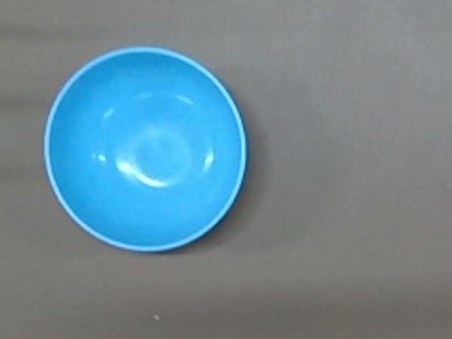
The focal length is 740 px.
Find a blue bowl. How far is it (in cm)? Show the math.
Position in the image: (146, 146)
Opposite edges: (43, 151), (248, 151)
Size in pixels = 248 - 43 = 205 px
Actual size: about 13.9 cm
Distance from the camera = focal length * actual size / size in pixels = 740 * 13.9 / 205 = 50.2 cm
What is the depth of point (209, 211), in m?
0.524
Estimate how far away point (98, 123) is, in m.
0.525
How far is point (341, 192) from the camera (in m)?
0.548
